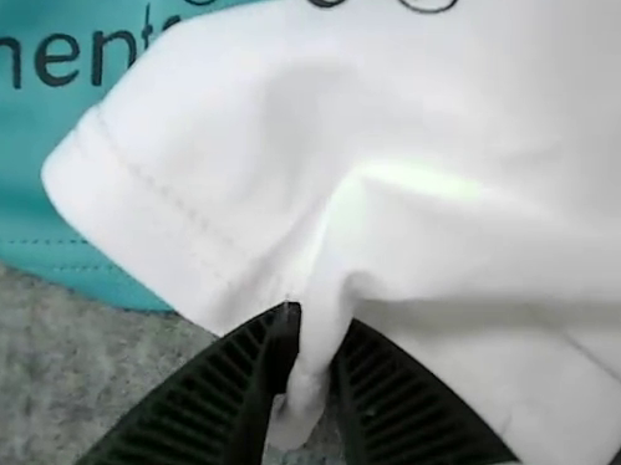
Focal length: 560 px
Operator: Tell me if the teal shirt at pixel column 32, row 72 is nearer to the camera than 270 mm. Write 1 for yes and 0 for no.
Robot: 1
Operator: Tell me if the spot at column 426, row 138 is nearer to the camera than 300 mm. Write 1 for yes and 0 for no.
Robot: 1
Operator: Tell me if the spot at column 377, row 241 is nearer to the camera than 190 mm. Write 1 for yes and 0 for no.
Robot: 1
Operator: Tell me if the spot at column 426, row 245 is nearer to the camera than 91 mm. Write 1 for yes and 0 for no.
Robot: 0
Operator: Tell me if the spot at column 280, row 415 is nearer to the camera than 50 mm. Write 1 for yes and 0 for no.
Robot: 0
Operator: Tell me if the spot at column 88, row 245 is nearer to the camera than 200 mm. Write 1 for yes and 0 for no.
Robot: 1
